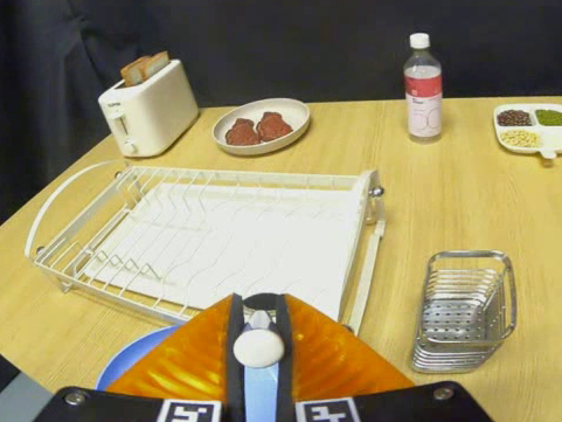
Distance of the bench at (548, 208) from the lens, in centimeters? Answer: It's about 39.4cm away.
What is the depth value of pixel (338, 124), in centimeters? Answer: The camera is 66.3cm from pixel (338, 124).
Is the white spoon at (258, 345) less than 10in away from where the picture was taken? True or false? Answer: True
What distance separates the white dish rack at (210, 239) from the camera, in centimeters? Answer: The white dish rack at (210, 239) sits about 49.3cm away.
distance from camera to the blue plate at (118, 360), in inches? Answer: Depth: 13.1in.
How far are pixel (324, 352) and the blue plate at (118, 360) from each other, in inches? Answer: I get 12.2in.
